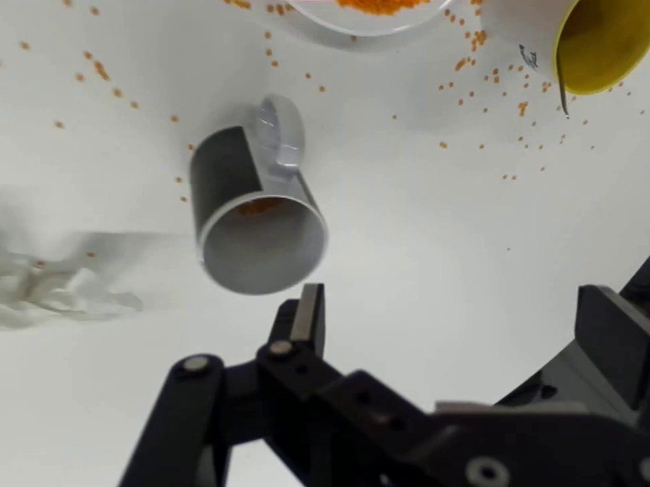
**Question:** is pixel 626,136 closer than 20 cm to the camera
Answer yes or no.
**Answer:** no

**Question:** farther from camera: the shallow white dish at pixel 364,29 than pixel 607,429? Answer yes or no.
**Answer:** yes

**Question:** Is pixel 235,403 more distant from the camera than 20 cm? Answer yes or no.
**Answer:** no

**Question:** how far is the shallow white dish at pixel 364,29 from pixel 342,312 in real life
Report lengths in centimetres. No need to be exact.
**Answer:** 31

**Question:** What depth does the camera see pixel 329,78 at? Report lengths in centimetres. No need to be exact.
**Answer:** 35

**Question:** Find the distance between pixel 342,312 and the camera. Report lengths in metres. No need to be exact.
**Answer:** 0.53

